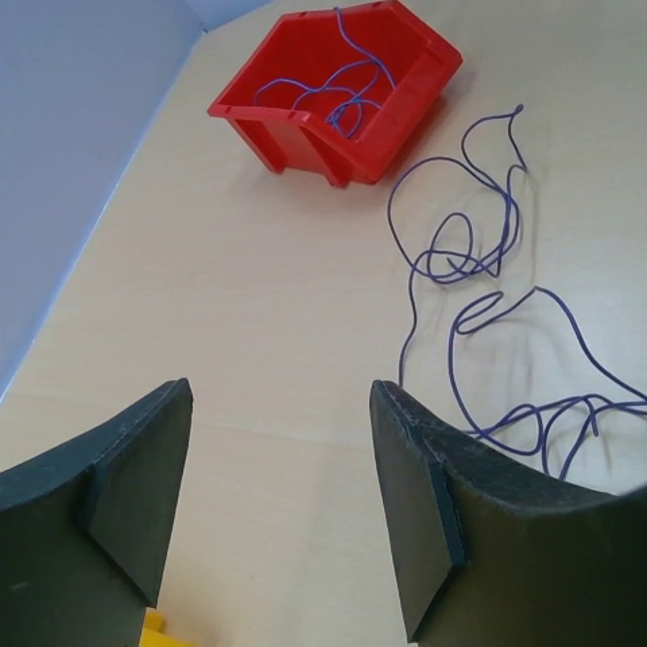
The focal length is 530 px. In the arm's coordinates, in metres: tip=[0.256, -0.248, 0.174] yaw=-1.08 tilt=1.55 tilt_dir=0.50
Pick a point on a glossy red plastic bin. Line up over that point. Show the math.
Glossy red plastic bin: pixel (283, 135)
Where the gripper would land: (471, 529)
Offset right in the image ≈ -0.068 m
Offset up in the image ≈ 0.308 m
Image right, in the arm's axes = (cos(yaw), sin(yaw)) = (cos(-1.08), sin(-1.08)) = (0.471, -0.882)
Image up, in the arm's axes = (-sin(yaw), cos(yaw)) = (0.882, 0.471)
Move = offset right * image right + offset up * image up = -0.068 * (0.471, -0.882) + 0.308 * (0.882, 0.471) = (0.240, 0.205) m
Target = tip + move = (0.256, -0.248) + (0.240, 0.205) = (0.496, -0.043) m
Length of the move = sqrt(0.240^2 + 0.205^2) = 0.316 m
Lined up to begin with (within 0.02 m)? 0.316 >= 0.02, so no
